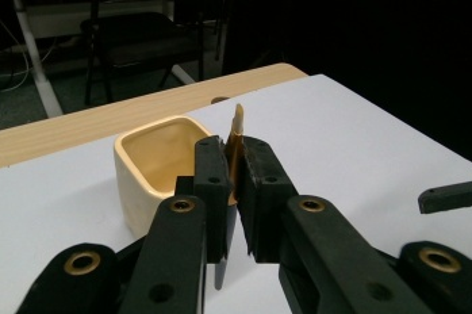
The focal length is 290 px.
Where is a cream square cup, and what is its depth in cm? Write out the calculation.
Pixel: (154, 148)
Endpoints: (121, 198), (185, 117)
Size in pixels = sqrt((185 - 121)^2 + (198 - 117)^2) = 103 px
Actual size: about 9.7 cm
Depth = focal length * actual size / size in pixels = 290 * 9.7 / 103 = 27.3 cm
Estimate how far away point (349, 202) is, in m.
0.38
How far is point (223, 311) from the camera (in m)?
0.27
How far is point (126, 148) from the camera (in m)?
0.26
